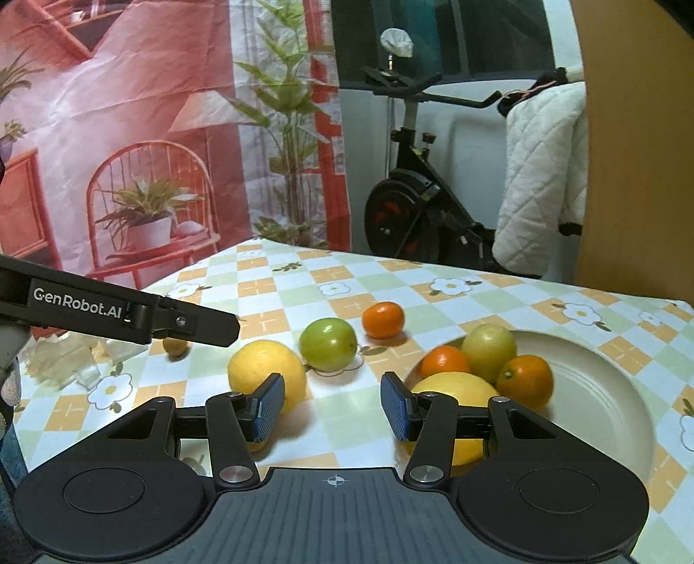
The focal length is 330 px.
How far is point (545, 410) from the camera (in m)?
0.20
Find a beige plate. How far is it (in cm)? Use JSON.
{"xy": [594, 402], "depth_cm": 18.5}
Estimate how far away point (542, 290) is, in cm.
37.8
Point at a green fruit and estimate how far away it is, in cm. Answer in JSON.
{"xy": [328, 341], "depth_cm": 26.0}
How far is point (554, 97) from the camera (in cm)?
51.5
